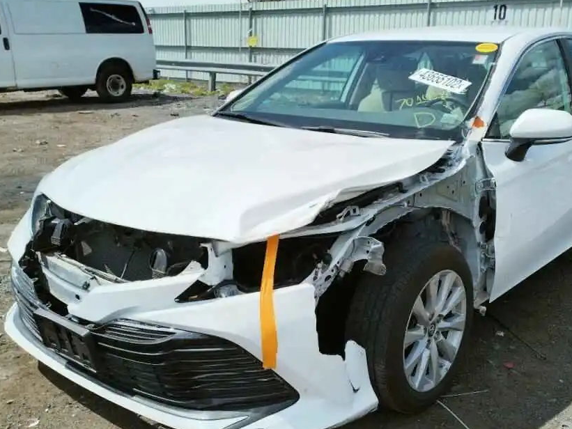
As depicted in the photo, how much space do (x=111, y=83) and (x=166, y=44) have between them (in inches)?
368

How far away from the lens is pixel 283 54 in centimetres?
1881

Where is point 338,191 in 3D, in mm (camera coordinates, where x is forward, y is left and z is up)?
(2461, -195, 85)

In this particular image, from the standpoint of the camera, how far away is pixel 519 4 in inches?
541

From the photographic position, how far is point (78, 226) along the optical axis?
2.85 meters

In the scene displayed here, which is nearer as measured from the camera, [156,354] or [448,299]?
[156,354]

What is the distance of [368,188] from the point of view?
2559 millimetres

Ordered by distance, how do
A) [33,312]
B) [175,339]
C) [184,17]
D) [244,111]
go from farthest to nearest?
[184,17], [244,111], [33,312], [175,339]

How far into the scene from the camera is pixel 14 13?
12.1m

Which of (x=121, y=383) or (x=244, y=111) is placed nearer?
(x=121, y=383)

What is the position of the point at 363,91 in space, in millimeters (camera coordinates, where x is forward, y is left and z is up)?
(3807, -439, 695)

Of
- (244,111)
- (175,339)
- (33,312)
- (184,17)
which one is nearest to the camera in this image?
(175,339)

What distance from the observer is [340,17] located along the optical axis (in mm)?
17186

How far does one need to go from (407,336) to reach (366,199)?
595 mm

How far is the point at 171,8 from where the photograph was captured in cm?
2214

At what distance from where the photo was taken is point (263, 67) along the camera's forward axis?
14.0 m

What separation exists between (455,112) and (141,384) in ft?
6.37

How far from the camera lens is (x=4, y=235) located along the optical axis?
5.31m

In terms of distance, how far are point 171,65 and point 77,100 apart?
334 cm

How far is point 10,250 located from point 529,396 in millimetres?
2480

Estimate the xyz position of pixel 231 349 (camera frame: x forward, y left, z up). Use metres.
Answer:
(2.32, 0.19, -0.46)

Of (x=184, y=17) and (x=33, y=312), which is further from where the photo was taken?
(x=184, y=17)

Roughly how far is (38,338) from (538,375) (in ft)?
7.69
